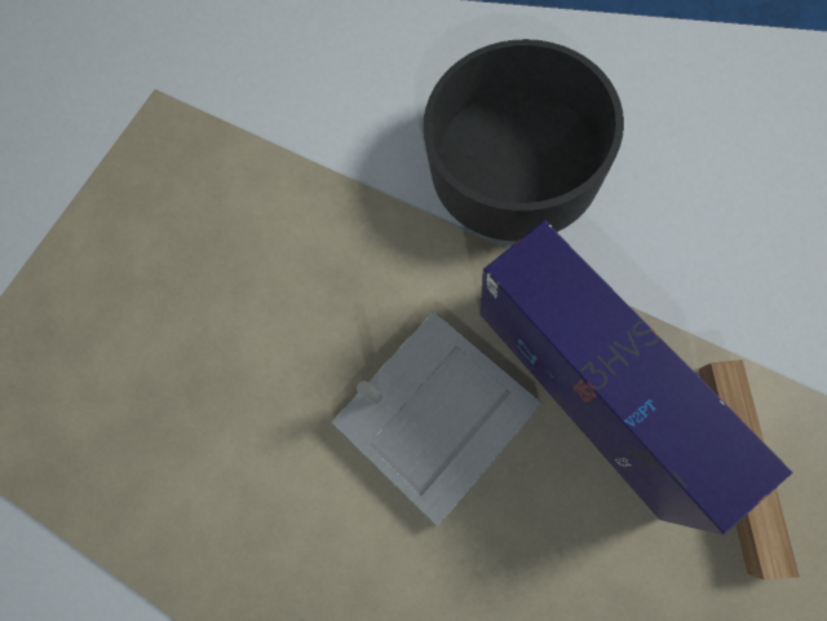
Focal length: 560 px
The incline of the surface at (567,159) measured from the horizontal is 0 degrees.
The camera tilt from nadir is 17 degrees.
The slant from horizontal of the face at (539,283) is 0 degrees.
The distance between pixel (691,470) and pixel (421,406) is 12.7 centimeters.
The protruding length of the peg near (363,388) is 3.3 centimeters.
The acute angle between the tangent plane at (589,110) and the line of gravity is 2 degrees.
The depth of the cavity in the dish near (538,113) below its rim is 3.7 centimeters.
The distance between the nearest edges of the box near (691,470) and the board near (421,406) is 0.7 centimeters.
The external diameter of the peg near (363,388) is 0.6 centimeters.
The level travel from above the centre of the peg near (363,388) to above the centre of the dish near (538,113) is 16.1 centimeters.
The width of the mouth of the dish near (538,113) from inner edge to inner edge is 9.6 centimeters.
